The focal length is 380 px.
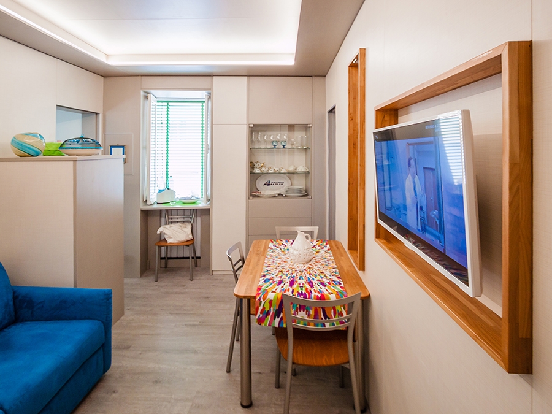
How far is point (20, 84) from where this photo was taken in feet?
11.0

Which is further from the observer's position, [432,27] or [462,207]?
[432,27]

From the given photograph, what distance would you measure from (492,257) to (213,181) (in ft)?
13.1

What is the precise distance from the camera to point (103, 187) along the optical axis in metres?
3.18

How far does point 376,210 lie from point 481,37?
1189 mm

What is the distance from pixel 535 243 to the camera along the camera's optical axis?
756 mm

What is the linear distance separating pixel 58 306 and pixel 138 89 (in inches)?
121

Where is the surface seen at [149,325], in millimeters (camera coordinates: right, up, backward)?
(-1145, -1070, -3393)

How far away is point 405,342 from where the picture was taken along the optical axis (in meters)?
1.57

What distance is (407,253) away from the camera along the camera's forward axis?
1697mm

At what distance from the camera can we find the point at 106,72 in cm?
450

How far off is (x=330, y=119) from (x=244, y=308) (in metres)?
2.96

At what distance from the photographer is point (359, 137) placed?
2451 mm

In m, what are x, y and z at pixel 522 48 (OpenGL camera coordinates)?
(0.50, 0.32, -0.75)

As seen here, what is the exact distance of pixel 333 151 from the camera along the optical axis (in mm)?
4508

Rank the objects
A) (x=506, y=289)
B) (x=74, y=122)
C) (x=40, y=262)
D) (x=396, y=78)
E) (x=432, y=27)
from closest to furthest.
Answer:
(x=506, y=289)
(x=432, y=27)
(x=396, y=78)
(x=40, y=262)
(x=74, y=122)

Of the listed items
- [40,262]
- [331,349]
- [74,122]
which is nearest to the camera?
[331,349]

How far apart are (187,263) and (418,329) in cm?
427

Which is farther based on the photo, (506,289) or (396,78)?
(396,78)

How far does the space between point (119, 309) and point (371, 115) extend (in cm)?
285

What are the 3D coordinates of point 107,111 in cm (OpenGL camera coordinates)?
(-213, 120, -474)

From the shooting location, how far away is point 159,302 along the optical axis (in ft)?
13.0

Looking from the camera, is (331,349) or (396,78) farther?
(331,349)
